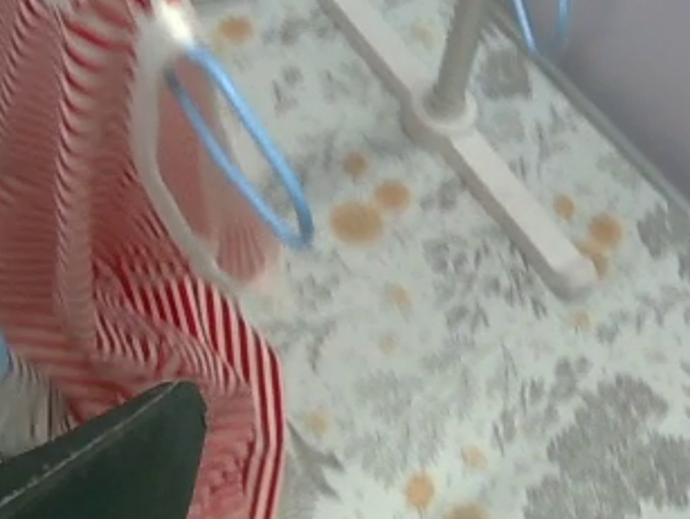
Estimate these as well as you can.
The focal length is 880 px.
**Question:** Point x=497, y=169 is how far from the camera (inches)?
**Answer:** 28 in

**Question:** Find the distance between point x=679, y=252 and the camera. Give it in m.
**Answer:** 0.70 m

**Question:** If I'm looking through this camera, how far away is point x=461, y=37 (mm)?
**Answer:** 641 mm

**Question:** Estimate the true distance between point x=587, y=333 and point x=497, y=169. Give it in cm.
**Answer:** 15 cm

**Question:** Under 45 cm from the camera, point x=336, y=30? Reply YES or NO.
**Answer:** NO

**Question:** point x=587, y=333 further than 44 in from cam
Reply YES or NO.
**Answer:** NO

